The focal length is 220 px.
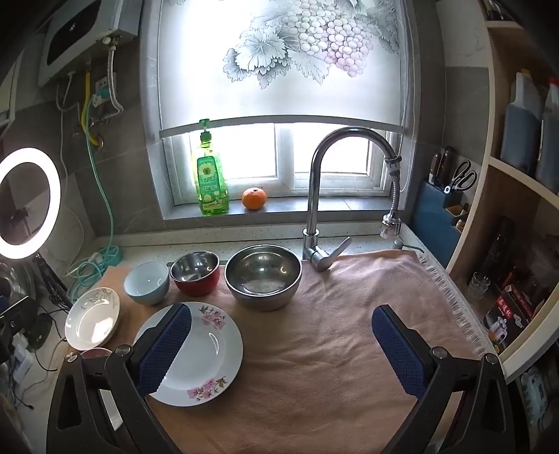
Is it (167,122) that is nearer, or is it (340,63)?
(340,63)

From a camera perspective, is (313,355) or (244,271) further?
(244,271)

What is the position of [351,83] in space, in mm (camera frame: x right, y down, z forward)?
(205, -463, 479)

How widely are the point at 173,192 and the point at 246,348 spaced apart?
59.2 centimetres

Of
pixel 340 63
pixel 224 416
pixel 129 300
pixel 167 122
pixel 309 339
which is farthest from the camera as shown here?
pixel 167 122

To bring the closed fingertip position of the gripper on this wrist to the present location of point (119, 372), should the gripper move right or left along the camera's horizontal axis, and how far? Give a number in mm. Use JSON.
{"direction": "left", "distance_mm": 57}

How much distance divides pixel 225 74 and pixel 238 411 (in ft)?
2.448

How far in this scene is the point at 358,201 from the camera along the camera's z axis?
690mm

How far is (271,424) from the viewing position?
220 millimetres

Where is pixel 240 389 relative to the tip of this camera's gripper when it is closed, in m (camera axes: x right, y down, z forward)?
(-0.062, 0.184, 0.135)

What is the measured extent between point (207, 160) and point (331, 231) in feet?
1.378

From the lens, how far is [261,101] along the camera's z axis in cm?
50.7

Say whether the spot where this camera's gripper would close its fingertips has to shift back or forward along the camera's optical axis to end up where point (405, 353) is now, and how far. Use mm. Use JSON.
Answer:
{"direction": "back", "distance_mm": 61}

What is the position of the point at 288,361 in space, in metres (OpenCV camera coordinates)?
(0.012, 0.191, 0.308)

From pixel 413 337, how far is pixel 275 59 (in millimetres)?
660

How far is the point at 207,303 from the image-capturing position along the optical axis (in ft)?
1.333

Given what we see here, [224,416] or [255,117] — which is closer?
[224,416]

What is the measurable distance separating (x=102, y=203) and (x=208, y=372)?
673 mm

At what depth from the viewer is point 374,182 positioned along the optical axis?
75.0cm

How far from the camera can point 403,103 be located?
1.656 ft

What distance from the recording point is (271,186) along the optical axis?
70.4cm

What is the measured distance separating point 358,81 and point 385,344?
2.217ft

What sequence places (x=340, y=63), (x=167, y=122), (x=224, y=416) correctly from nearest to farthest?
(x=224, y=416), (x=340, y=63), (x=167, y=122)

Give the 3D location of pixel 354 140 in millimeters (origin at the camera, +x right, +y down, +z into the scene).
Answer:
(268, -371, 692)

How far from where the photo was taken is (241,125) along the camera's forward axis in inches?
23.89

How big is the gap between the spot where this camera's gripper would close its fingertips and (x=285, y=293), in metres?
0.226

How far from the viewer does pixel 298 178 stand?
28.22 inches
